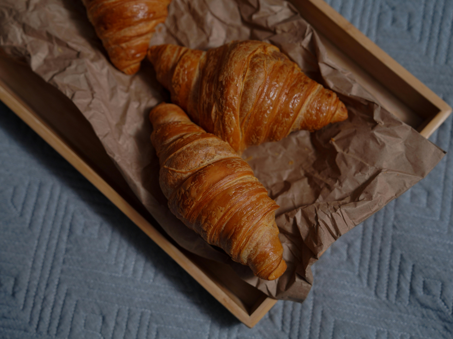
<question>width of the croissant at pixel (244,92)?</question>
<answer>about 7.9cm</answer>
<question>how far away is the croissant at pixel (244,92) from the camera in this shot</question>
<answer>about 27.3cm</answer>
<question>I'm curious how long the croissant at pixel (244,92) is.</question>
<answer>about 15.0cm</answer>
